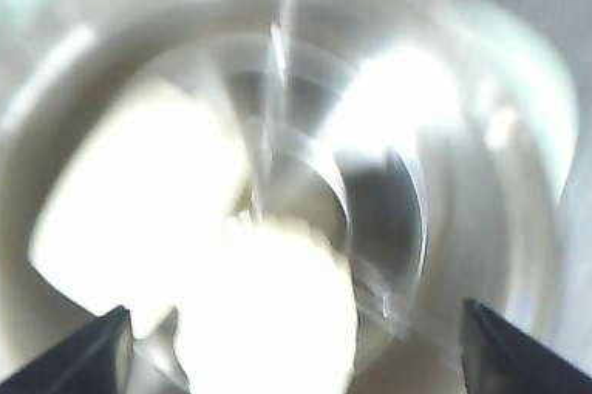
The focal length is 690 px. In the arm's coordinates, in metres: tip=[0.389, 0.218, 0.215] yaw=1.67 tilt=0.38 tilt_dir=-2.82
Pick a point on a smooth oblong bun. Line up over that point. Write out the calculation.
Smooth oblong bun: pixel (136, 200)
Going straight down, the gripper lands at: (318, 266)
Offset right in the image ~ -0.046 m
Offset up in the image ~ 0.018 m
Image right, in the arm's axes = (cos(yaw), sin(yaw)) = (cos(1.67), sin(1.67)) = (-0.099, 0.995)
Image up, in the arm's axes = (-sin(yaw), cos(yaw)) = (-0.995, -0.099)
Move = offset right * image right + offset up * image up = -0.046 * (-0.099, 0.995) + 0.018 * (-0.995, -0.099) = (-0.013, -0.048) m
Target = tip + move = (0.389, 0.218) + (-0.013, -0.048) = (0.376, 0.170) m
Distance to move = sqrt((-0.013)**2 + (-0.048)**2) = 0.050 m
Already lined up (within 0.02 m)? 0.050 >= 0.02, so no
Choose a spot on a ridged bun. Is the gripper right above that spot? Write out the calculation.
Ridged bun: pixel (263, 329)
Going straight down, the gripper lands at: (318, 266)
Offset right in the image ~ -0.015 m
Offset up in the image ~ -0.018 m
Image right, in the arm's axes = (cos(yaw), sin(yaw)) = (cos(1.67), sin(1.67)) = (-0.099, 0.995)
Image up, in the arm's axes = (-sin(yaw), cos(yaw)) = (-0.995, -0.099)
Move = offset right * image right + offset up * image up = -0.015 * (-0.099, 0.995) + (-0.018) * (-0.995, -0.099) = (0.019, -0.013) m
Target = tip + move = (0.389, 0.218) + (0.019, -0.013) = (0.408, 0.205) m
Distance to move = sqrt(0.019**2 + (-0.013)**2) = 0.023 m
Lined up (within 0.02 m)? 0.023 >= 0.02, so no
